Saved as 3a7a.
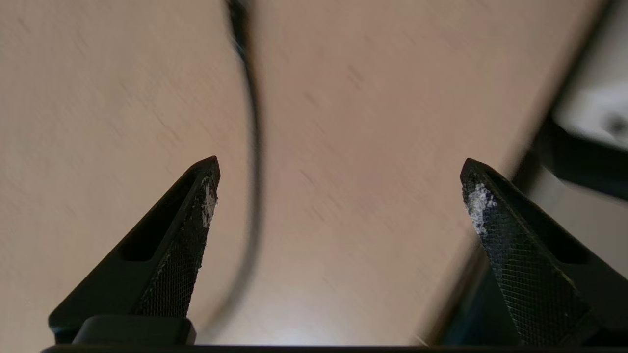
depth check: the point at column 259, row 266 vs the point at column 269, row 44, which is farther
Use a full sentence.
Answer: Looking at the point at column 259, row 266 and the point at column 269, row 44, the one further back is the point at column 259, row 266.
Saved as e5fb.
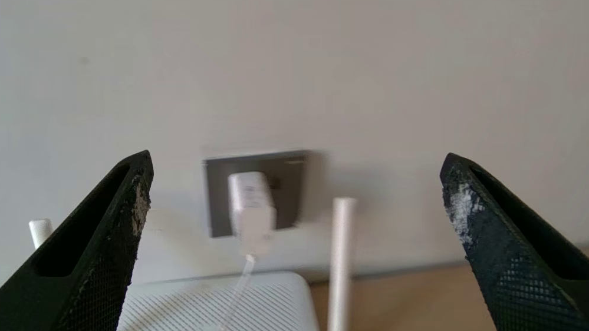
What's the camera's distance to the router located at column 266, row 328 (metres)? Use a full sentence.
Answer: From where the picture was taken, the router located at column 266, row 328 is about 0.360 metres away.
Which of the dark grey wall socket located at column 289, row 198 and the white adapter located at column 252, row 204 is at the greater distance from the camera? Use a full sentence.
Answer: In terms of distance to the camera, between the dark grey wall socket located at column 289, row 198 and the white adapter located at column 252, row 204 the larger belongs to the dark grey wall socket.
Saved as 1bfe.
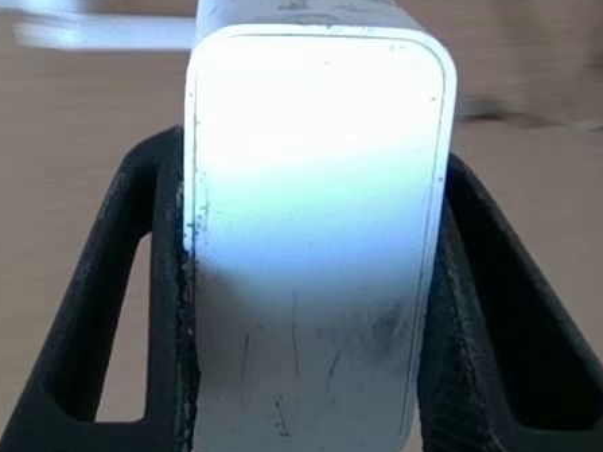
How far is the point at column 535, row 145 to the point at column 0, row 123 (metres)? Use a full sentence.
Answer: The Euclidean distance from the point at column 535, row 145 to the point at column 0, row 123 measures 0.347 metres.
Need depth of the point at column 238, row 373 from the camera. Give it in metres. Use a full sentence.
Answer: The point at column 238, row 373 sits 0.112 metres from the camera.
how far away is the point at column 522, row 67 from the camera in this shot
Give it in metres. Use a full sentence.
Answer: Measured from the camera, the point at column 522, row 67 is 0.578 metres away.
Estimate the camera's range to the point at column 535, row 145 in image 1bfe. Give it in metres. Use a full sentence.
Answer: The camera is separated from the point at column 535, row 145 in image 1bfe by 0.568 metres.
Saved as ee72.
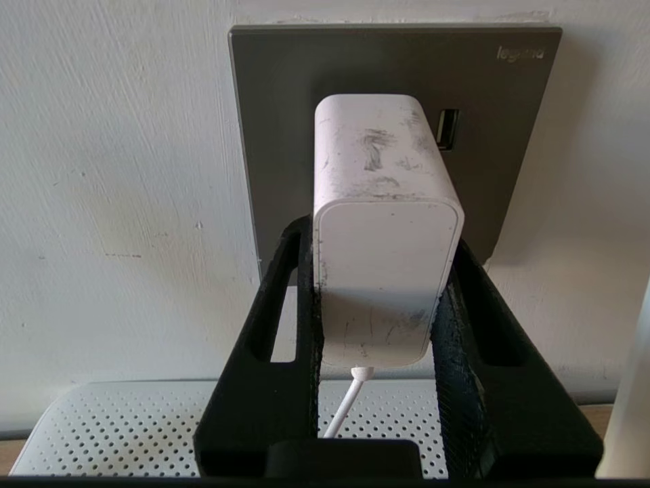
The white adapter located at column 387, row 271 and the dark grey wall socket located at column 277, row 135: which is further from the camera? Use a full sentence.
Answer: Comparing how far the white adapter located at column 387, row 271 and the dark grey wall socket located at column 277, row 135 are from the camera, the farther is the dark grey wall socket.
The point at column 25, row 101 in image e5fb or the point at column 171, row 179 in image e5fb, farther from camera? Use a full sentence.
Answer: For the point at column 25, row 101 in image e5fb versus the point at column 171, row 179 in image e5fb, the deeper object is the point at column 171, row 179 in image e5fb.
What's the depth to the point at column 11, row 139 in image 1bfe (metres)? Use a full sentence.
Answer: The camera sees the point at column 11, row 139 in image 1bfe at a depth of 0.342 metres.
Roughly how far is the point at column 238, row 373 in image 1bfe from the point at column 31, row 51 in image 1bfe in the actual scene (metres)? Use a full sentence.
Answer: The Euclidean distance from the point at column 238, row 373 in image 1bfe to the point at column 31, row 51 in image 1bfe measures 0.279 metres.
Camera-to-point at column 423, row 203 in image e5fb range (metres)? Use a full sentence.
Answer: The range from the camera to the point at column 423, row 203 in image e5fb is 0.412 metres.
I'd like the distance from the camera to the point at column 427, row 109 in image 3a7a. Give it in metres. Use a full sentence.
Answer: As far as I can tell, the point at column 427, row 109 in image 3a7a is 0.176 metres from the camera.
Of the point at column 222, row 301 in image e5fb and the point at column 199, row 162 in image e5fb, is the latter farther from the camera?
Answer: no
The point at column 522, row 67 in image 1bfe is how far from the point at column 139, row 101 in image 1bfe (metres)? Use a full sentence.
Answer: The distance from the point at column 139, row 101 in image 1bfe to the point at column 522, row 67 in image 1bfe is 0.290 metres.
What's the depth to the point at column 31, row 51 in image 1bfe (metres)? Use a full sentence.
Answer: The depth at the point at column 31, row 51 in image 1bfe is 0.354 metres.
